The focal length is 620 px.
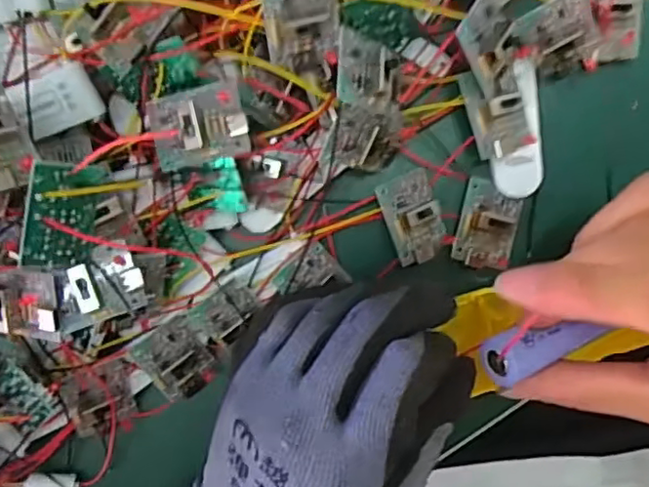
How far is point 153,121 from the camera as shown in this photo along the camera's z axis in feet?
0.75

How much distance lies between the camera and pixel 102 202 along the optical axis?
22.4cm

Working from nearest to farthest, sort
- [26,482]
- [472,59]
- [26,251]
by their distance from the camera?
[26,251], [472,59], [26,482]

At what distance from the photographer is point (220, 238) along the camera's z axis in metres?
0.27

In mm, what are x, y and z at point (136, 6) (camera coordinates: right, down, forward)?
(-64, -81, 215)

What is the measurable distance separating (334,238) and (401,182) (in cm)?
3.8

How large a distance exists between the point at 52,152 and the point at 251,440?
12.8cm

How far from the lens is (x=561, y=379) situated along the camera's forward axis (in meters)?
0.23

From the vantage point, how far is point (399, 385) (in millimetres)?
196

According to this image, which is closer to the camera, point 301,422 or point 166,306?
point 301,422

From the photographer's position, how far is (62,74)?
0.22m

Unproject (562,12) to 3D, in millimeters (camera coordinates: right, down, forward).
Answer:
(90, -88, 241)

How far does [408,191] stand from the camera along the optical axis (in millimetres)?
261

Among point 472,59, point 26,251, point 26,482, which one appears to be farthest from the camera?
point 26,482

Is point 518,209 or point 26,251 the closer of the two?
point 26,251

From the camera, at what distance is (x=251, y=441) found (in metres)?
0.21

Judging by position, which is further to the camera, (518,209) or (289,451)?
(518,209)

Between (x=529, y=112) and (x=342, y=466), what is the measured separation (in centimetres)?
16.2

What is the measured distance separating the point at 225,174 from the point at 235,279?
0.04 m

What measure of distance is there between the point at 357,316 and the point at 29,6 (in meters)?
0.16

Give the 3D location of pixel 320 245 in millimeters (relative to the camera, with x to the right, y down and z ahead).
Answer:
(-2, 1, 263)

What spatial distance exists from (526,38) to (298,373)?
15.6 centimetres

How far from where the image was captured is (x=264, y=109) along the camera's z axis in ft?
0.77
